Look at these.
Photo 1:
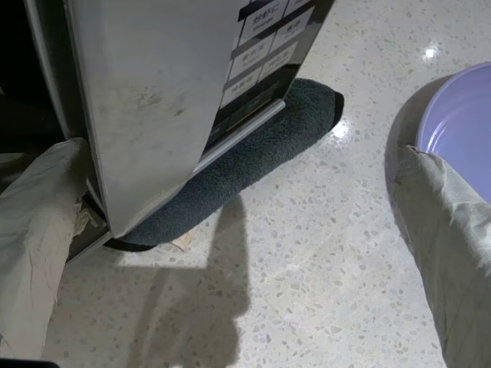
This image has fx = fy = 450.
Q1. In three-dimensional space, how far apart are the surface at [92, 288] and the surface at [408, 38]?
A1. approx. 28.9 centimeters

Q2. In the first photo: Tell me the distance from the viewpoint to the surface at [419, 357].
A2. approx. 25.2 centimeters

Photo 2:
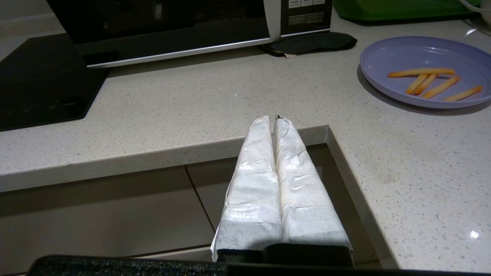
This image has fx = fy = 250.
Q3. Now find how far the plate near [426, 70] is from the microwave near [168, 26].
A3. approx. 43.7 centimeters

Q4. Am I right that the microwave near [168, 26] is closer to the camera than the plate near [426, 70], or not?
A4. no

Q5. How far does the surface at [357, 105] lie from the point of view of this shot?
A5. approx. 36.6 centimeters

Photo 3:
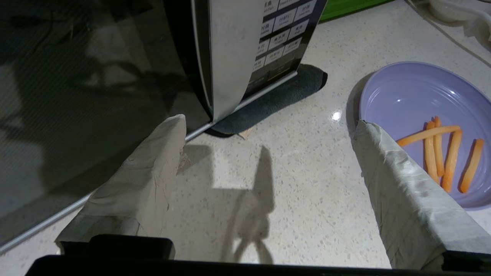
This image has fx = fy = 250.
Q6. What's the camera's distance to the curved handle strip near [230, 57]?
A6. approx. 14.1 centimeters

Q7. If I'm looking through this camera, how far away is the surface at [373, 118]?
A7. approx. 30.6 centimeters

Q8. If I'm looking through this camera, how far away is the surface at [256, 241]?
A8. approx. 24.5 centimeters

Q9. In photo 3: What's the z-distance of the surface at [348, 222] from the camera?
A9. approx. 26.2 centimeters

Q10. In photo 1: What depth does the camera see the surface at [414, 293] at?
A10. approx. 26.7 centimeters

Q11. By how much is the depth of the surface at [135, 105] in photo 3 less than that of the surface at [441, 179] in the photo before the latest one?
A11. 10.5 centimeters

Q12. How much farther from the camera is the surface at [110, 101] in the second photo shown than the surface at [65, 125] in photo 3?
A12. 30.9 centimeters

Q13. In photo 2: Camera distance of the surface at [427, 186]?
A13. approx. 26.5 centimeters

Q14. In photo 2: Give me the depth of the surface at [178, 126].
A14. approx. 37.9 centimeters

